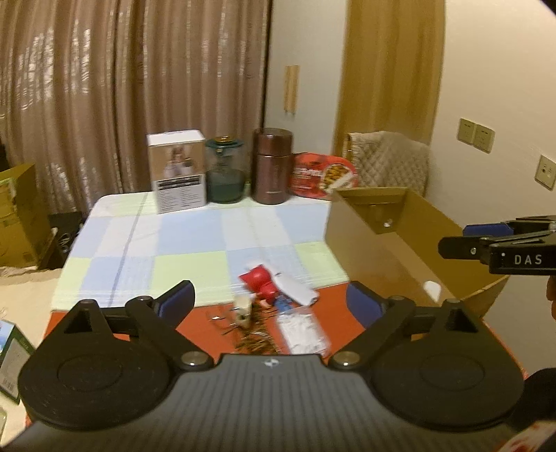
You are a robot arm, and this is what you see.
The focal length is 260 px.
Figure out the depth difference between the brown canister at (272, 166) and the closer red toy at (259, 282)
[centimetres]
Subtracting the depth of the red toy at (259, 282) from that of the brown canister at (272, 166) gives 24.7 centimetres.
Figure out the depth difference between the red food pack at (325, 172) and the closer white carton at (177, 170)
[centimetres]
Subtracting the depth of the white carton at (177, 170) from that of the red food pack at (325, 172) gives 14.1 centimetres.
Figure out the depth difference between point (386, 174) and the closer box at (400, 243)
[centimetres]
Subtracting the depth of the box at (400, 243) from that of point (386, 174) gives 27.8 centimetres.
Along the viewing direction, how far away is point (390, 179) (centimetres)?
The estimated depth of point (390, 179) from the camera is 88.4 centimetres.
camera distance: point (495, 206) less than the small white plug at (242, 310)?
no
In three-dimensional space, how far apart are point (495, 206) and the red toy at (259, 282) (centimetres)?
Measured point to point, point (495, 206) and the red toy at (259, 282) are 89.1 centimetres apart.
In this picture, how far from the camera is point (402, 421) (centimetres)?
In this image, the depth of point (402, 421) is roughly 3.6 centimetres.
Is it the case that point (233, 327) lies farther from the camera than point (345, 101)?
no
